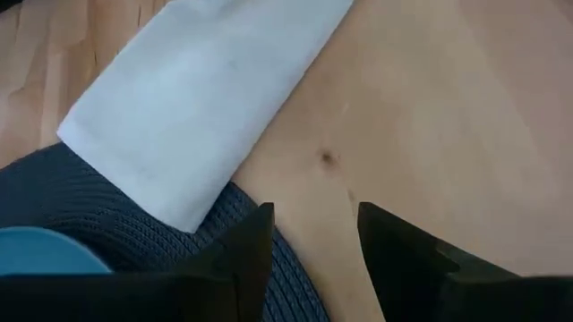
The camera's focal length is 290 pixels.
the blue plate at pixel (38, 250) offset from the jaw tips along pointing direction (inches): 2
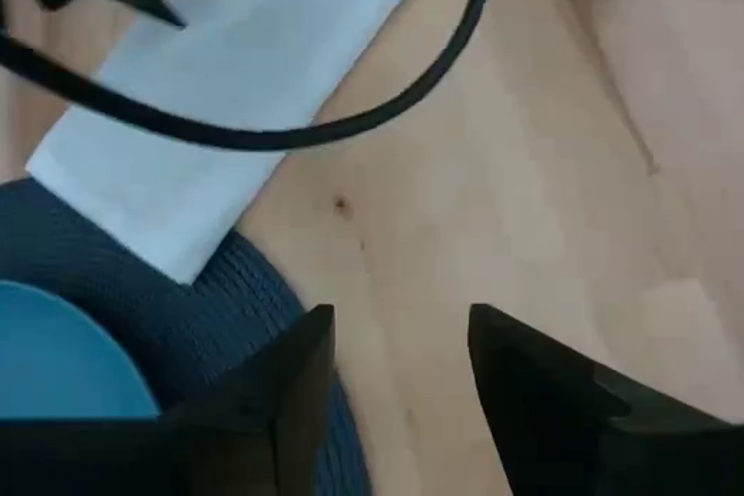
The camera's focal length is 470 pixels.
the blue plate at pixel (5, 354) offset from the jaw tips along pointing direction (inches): 4
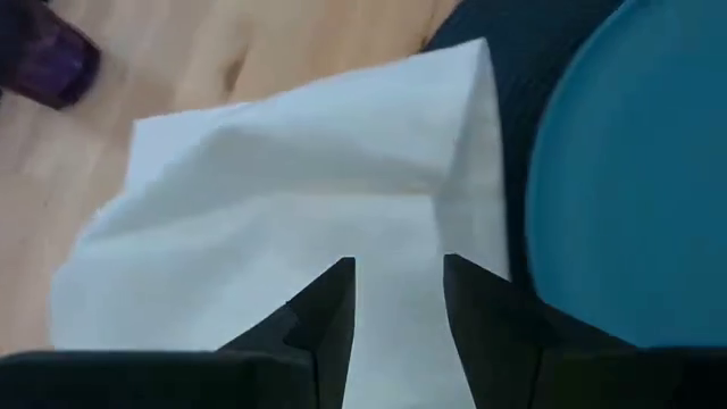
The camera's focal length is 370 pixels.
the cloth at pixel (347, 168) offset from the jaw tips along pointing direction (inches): 3
